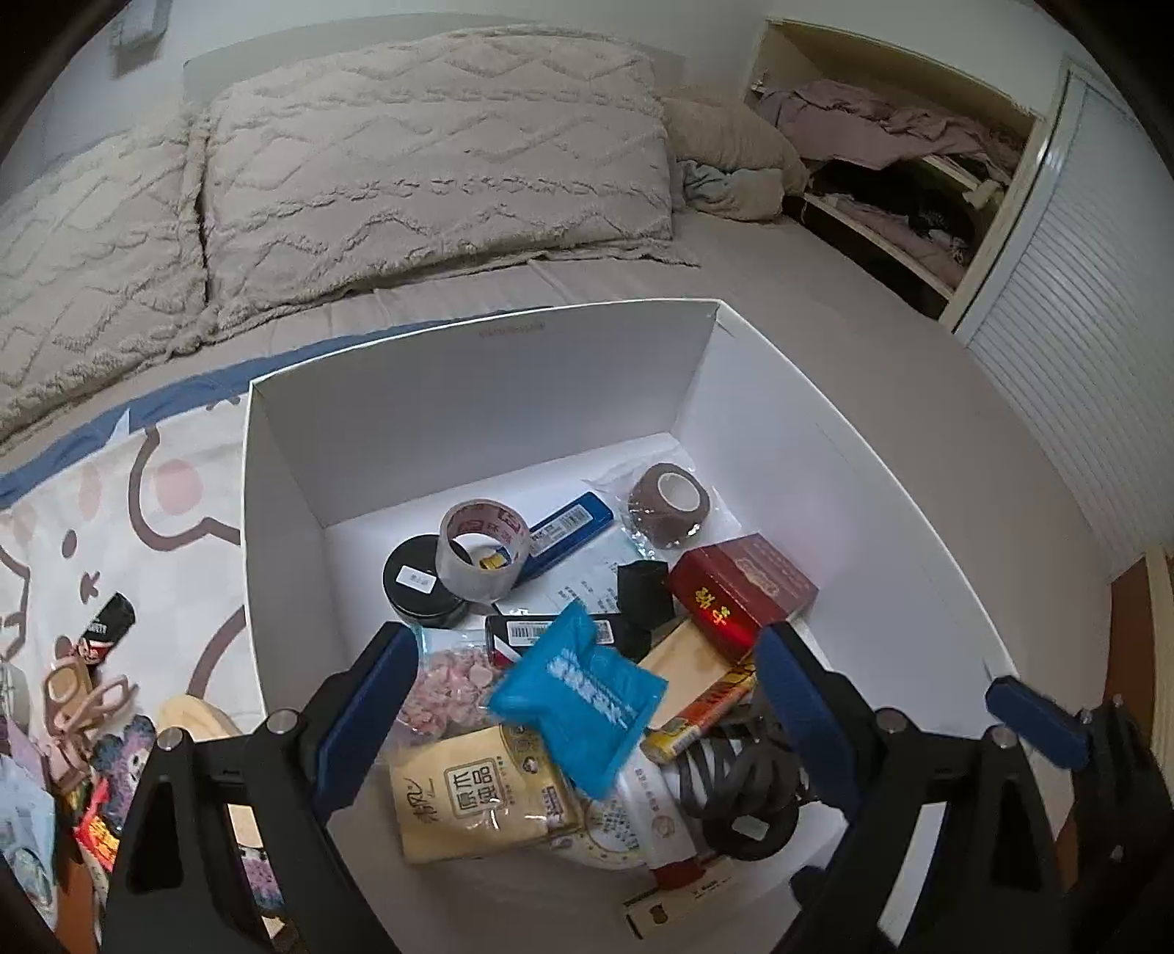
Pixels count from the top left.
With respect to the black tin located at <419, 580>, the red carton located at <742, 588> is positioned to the right in the frame.
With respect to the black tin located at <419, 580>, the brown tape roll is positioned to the right in the frame.
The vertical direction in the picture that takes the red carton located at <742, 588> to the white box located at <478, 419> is up.
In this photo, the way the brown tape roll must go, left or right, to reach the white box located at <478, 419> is left.
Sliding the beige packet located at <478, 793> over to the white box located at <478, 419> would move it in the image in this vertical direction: up.
